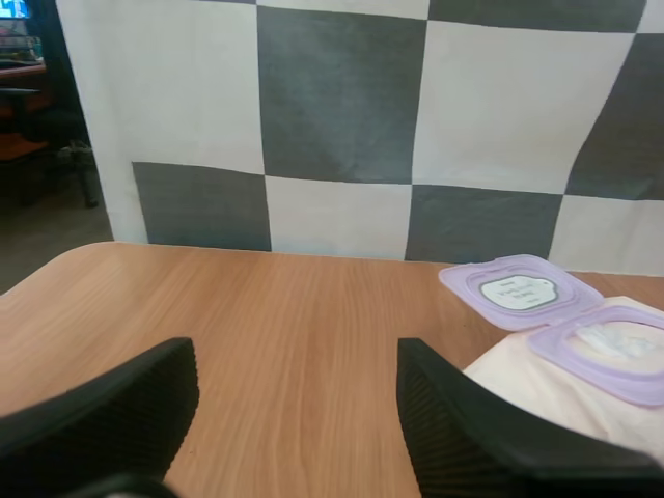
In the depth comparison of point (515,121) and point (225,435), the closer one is point (225,435).
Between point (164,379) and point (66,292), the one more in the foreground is point (164,379).
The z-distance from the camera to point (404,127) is 39 cm.
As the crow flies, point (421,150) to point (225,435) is 30 cm.
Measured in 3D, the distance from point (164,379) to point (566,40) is 38 cm.
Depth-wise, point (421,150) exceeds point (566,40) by 8 cm.
